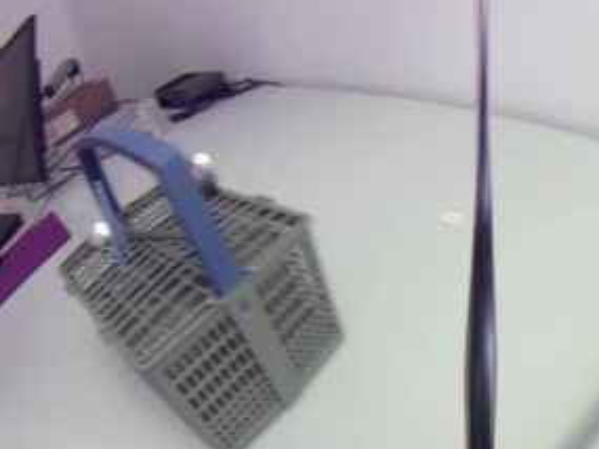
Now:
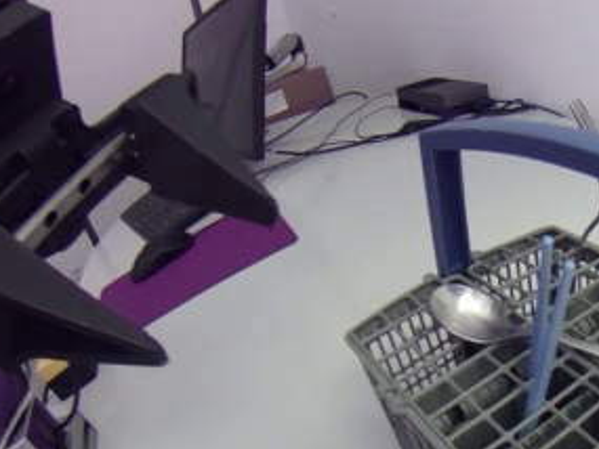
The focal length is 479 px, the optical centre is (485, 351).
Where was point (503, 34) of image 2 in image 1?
[233, 25]
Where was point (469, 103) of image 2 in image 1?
[209, 92]
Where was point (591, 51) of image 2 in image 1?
[295, 26]
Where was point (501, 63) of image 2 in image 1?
[234, 50]
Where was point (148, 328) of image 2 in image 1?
out of view
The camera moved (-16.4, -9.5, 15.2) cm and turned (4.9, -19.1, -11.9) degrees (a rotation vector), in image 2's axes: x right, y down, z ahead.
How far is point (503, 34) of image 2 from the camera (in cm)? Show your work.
Match in image 1: (233, 25)
Lens distortion: too large to triangulate
Estimated depth ≈ 85.7 cm
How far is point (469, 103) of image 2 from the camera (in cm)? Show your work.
Match in image 1: (209, 92)
Lens distortion: too large to triangulate
Estimated depth ≈ 93.2 cm
